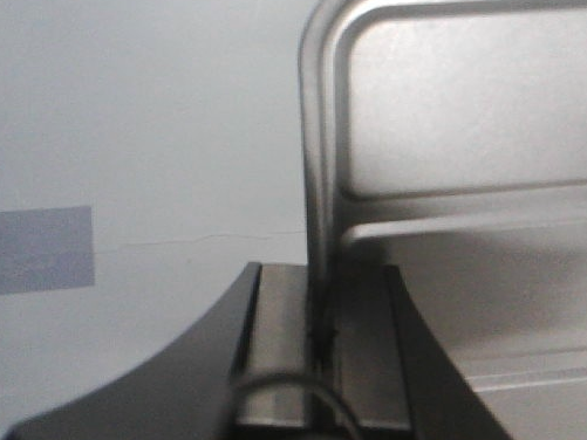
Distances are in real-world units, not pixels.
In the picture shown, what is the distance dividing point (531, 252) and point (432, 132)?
0.03m

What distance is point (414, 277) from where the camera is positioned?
4.78 inches

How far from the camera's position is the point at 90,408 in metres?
0.07

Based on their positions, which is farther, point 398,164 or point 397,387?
point 398,164

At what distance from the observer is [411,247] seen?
0.386 feet

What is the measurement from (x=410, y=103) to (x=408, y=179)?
1.5cm

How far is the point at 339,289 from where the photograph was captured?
0.11m

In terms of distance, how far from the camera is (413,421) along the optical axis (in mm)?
71

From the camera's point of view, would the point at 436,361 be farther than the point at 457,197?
No

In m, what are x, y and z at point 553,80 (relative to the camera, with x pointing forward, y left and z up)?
(0.111, -0.051, 0.027)

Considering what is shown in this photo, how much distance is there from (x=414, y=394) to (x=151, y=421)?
3.3 cm

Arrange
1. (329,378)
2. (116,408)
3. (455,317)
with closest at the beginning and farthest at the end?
1. (116,408)
2. (329,378)
3. (455,317)

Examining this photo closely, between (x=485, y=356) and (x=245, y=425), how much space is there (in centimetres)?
8.1

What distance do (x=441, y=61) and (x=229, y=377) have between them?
2.71 inches

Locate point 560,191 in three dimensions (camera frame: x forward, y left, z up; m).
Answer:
(0.118, -0.055, 0.006)

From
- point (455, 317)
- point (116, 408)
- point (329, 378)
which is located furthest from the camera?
point (455, 317)

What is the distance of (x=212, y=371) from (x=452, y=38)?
7.3 centimetres

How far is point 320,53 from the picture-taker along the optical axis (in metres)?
0.10

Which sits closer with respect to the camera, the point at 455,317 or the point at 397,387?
the point at 397,387

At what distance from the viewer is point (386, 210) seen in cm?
11.6

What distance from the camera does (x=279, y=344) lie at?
0.313 feet

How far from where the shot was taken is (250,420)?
73 mm

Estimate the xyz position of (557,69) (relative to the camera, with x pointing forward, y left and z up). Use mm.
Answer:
(111, -51, 29)
